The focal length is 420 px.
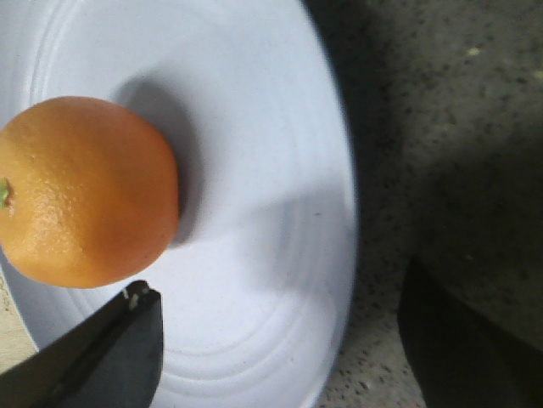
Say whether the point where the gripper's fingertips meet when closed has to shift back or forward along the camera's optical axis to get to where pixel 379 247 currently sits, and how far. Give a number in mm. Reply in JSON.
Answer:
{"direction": "forward", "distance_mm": 19}

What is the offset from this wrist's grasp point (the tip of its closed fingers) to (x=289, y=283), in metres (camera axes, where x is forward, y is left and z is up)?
(0.036, -0.005, -0.001)

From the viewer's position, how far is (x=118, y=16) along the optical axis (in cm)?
19.2

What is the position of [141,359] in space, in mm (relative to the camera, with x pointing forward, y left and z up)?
(102, 31, -40)

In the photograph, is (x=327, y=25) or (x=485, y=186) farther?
(x=327, y=25)

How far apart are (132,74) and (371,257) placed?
5.28 inches

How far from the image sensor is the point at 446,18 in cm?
11.7

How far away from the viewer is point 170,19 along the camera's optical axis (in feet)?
0.567

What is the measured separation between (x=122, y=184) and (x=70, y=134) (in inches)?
0.91

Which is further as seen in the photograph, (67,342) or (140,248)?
(140,248)

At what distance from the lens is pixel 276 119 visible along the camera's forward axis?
148 millimetres

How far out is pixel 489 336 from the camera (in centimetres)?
8.1

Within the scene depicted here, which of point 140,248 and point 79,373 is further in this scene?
point 140,248

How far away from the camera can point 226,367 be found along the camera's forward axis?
0.174 metres

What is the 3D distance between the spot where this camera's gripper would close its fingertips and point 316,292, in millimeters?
23

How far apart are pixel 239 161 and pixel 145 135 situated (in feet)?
0.120

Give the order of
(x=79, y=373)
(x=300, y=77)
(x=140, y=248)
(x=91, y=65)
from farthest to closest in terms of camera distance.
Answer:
(x=91, y=65)
(x=140, y=248)
(x=300, y=77)
(x=79, y=373)

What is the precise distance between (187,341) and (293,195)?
9.4 cm

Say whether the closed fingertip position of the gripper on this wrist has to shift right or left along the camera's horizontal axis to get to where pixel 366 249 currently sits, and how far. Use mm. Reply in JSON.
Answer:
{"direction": "right", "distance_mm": 29}

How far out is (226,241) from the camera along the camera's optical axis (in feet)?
0.566

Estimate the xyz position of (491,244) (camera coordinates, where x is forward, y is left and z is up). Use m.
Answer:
(0.117, -0.062, -0.014)

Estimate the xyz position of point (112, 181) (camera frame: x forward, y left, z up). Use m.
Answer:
(0.138, 0.052, 0.004)

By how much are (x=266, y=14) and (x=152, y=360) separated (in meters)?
0.107

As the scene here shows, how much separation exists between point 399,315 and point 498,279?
0.030 meters

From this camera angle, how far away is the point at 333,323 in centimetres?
12.0

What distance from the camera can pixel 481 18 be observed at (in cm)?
11.2

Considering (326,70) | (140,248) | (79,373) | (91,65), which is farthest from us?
(91,65)
